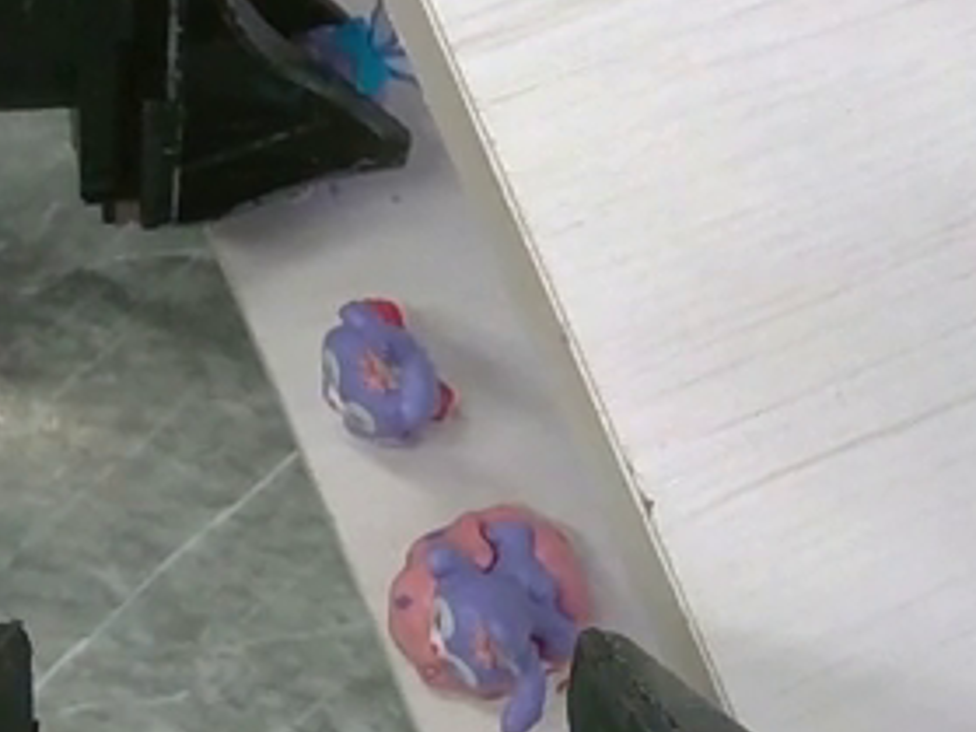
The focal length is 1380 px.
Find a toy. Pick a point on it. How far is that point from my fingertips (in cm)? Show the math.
Where the fingertips would meet: at (299, 665), depth ~ 14.9 cm
Toy: at (386, 394), depth ~ 39.9 cm
Ahead = object depth - fingertip depth = 39.9 - 14.9 = 25.0 cm
Right of the fingertips ~ 1.6 cm
Down from the fingertips ~ -4.7 cm
Straight-line distance = sqrt(ahead**2 + right**2 + down**2) = sqrt(25.0**2 + 1.6**2 + (-4.7)**2) = 25.5 cm
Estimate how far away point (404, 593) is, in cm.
42.3
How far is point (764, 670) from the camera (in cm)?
16.4
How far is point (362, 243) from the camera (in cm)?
45.8
